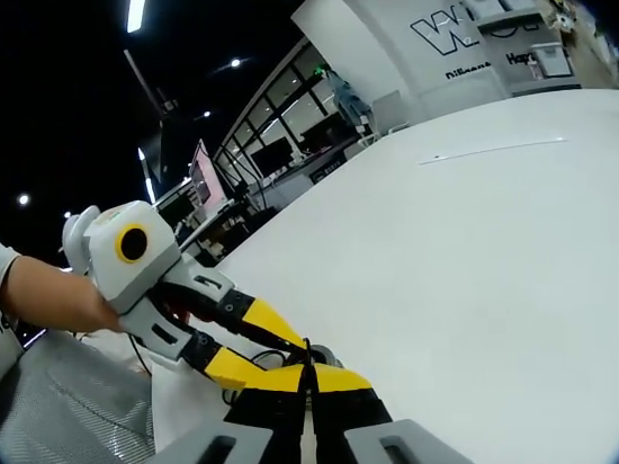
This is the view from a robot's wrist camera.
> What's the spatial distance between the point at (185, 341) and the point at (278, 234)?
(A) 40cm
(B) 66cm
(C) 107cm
A
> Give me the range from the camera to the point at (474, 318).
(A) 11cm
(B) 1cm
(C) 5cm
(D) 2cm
A
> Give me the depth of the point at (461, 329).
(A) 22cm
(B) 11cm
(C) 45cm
B
